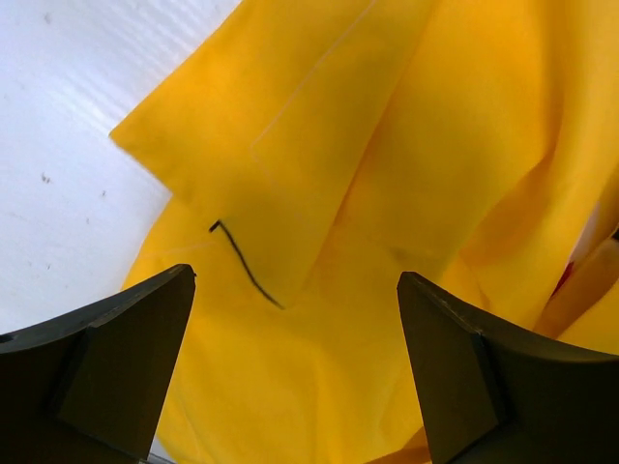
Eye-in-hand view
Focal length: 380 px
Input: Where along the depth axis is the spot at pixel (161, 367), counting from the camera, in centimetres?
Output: 12.2 cm.
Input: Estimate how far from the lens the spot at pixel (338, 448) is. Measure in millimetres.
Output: 239 mm.
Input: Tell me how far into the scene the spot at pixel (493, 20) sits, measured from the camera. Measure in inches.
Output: 5.6 in.
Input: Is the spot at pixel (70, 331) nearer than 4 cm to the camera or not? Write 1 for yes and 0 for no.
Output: 0
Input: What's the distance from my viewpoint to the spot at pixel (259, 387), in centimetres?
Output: 22.9 cm.
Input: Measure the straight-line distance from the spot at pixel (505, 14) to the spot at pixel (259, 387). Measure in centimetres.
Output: 22.1 cm.
